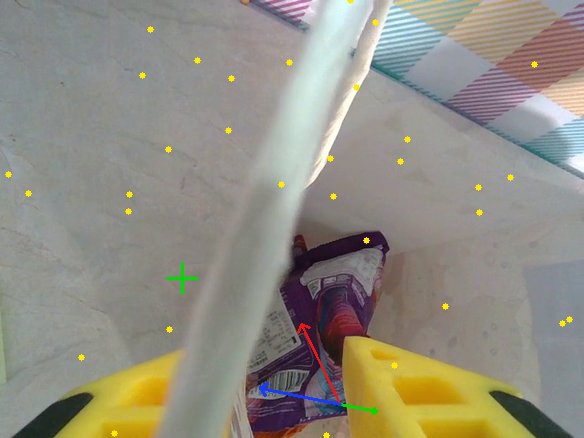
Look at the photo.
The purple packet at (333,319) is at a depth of 21 cm.
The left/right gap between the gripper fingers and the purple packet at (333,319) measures 3 cm to the right.
